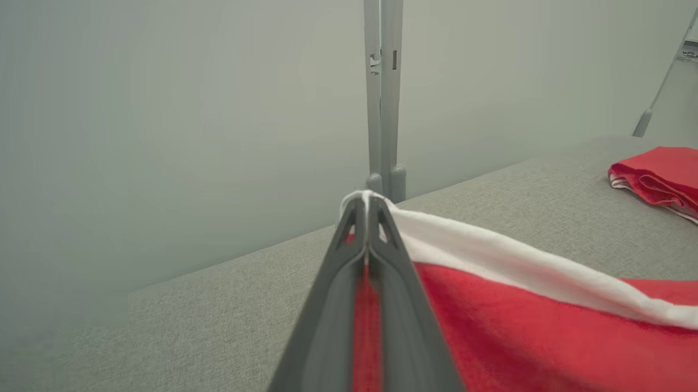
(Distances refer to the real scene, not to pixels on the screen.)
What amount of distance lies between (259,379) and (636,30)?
3.681ft

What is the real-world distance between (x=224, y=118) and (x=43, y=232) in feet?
1.167

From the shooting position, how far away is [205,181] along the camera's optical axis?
0.517 m

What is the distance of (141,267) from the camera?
559 mm

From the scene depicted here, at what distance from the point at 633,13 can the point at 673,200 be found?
667 mm

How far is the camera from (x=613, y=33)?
0.690m

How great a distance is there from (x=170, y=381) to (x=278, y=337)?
0.088 meters

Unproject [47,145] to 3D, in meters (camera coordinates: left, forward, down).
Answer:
(0.437, 0.399, -0.073)

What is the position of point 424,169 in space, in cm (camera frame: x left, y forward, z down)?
(-18.8, 70.8, -6.5)

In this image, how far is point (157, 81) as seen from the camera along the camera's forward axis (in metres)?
0.410

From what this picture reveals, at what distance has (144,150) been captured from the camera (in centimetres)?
45.3

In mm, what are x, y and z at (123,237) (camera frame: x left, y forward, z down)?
(409, 514, 75)

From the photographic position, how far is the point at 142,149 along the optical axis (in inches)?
17.73

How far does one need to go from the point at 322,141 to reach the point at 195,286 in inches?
13.49

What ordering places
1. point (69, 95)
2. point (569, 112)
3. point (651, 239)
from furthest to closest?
point (569, 112), point (69, 95), point (651, 239)

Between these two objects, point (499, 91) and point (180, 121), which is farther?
point (499, 91)

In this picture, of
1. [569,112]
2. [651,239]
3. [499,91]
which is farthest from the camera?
[569,112]

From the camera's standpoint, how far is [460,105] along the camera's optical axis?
0.640 meters

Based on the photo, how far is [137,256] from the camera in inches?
21.45

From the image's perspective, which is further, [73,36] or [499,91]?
[499,91]

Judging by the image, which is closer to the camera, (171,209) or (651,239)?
(651,239)

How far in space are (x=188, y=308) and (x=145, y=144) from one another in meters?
0.302

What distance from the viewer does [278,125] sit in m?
0.511
